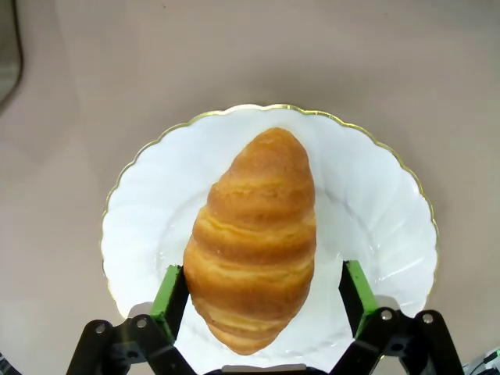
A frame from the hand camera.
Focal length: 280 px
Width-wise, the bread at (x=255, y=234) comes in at 6.0 cm.
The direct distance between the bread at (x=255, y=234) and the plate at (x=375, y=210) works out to 7.0 cm.
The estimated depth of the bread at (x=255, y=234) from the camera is 11.9 cm.
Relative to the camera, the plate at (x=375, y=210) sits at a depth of 14.3 cm.
